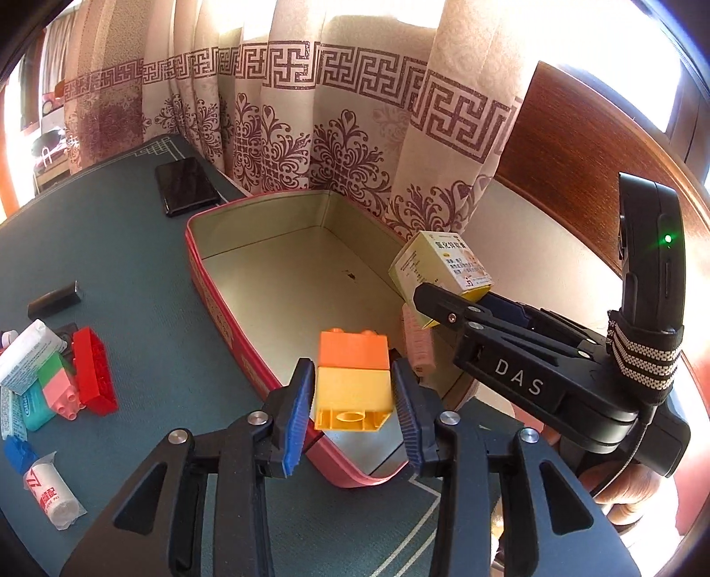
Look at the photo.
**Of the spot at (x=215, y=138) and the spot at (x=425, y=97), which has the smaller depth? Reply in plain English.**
The nearer one is the spot at (x=425, y=97).

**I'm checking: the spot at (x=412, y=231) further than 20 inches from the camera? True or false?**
false

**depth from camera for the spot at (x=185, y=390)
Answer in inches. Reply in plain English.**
It's roughly 6.7 inches from the lens.

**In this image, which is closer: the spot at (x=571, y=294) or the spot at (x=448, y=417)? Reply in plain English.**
The spot at (x=448, y=417), I think.

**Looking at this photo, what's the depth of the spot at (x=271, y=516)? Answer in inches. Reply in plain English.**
The depth is 5.1 inches.

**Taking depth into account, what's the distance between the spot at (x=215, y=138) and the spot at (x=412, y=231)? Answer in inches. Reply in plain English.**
Around 13.6 inches.

